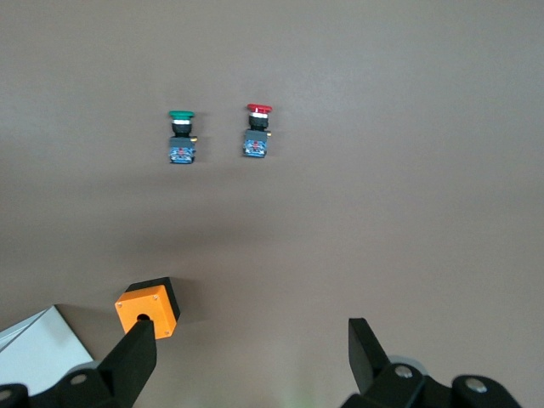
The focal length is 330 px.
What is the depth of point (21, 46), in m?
0.48
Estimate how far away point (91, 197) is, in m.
0.54
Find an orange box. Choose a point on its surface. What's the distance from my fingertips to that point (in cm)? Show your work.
Where the fingertips would meet: pixel (252, 325), depth ~ 16.4 cm
Orange box: pixel (150, 308), depth ~ 51.9 cm
Ahead = object depth - fingertip depth = 51.9 - 16.4 = 35.5 cm
Right of the fingertips ~ -18.6 cm
Down from the fingertips ~ 10.3 cm
Total distance = sqrt(ahead**2 + right**2 + down**2) = sqrt(35.5**2 + (-18.6)**2 + 10.3**2) = 41.4 cm
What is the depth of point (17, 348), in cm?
47.2
